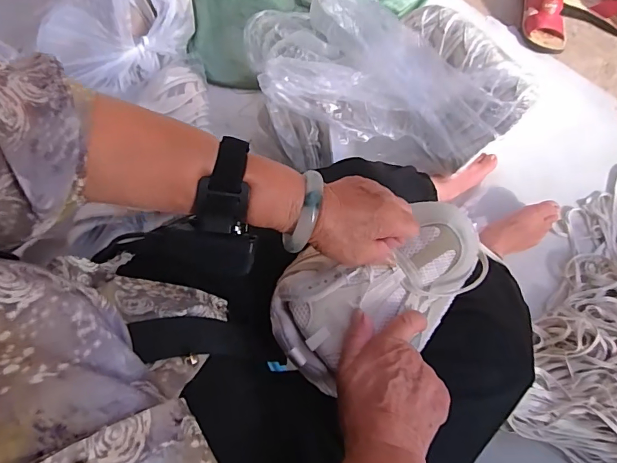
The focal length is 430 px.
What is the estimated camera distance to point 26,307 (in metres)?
0.20

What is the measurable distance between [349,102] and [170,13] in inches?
15.44

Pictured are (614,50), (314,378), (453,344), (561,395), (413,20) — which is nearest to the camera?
(314,378)

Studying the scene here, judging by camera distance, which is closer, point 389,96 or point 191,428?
point 191,428

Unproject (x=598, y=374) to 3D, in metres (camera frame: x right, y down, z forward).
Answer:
(0.465, 0.229, 0.698)

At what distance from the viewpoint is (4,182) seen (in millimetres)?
261

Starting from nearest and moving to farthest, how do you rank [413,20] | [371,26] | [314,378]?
1. [314,378]
2. [371,26]
3. [413,20]

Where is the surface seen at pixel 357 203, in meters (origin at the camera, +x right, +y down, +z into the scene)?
(0.039, -0.022, 0.343)

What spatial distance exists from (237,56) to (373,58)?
340 millimetres

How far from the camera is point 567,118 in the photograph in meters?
0.92

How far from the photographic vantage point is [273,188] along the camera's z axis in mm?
315

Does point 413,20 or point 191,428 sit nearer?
point 191,428

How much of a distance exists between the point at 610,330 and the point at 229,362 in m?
0.69

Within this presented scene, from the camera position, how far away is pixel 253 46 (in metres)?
0.93

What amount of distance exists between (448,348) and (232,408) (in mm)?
227

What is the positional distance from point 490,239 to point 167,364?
0.61 metres

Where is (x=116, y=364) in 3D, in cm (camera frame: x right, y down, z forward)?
(-10.0, 6.9, 22.7)

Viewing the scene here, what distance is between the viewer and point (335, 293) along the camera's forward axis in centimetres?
38.6

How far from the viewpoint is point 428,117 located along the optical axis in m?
0.77

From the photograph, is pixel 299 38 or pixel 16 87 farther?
pixel 299 38

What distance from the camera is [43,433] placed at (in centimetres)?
18.2

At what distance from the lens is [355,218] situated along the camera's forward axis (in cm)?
33.6

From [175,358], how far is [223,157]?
145 millimetres
